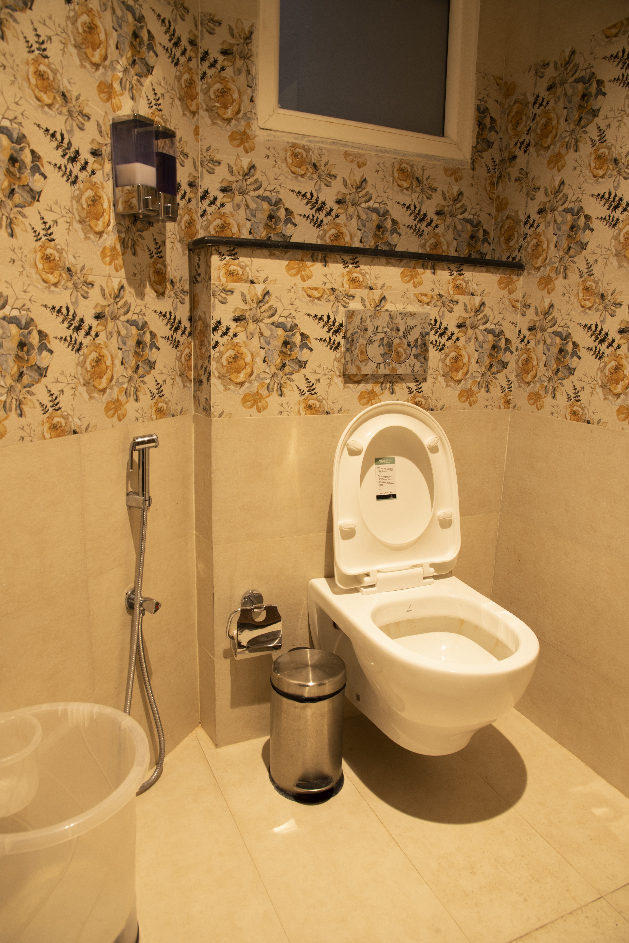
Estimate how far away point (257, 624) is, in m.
1.488
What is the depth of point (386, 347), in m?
1.552
